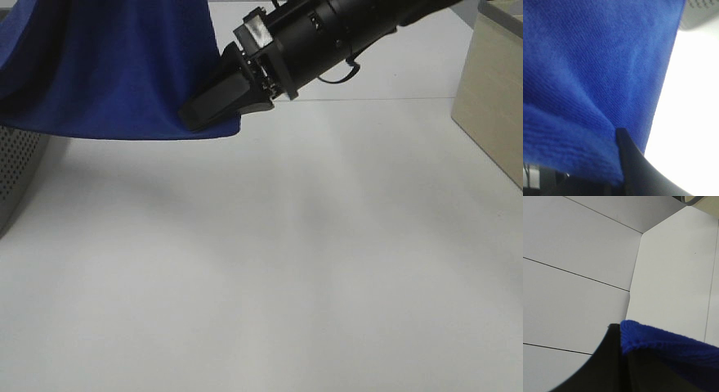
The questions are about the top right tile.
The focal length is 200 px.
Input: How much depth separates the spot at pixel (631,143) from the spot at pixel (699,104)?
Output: 9.8 inches.
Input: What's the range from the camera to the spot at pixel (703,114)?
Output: 13.4 inches.
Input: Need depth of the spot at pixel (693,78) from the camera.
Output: 14.6 inches.
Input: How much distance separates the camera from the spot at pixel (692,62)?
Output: 15.0 inches.
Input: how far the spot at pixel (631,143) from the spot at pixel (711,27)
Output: 14.2 inches.
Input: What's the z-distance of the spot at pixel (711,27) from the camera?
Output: 15.0 inches.
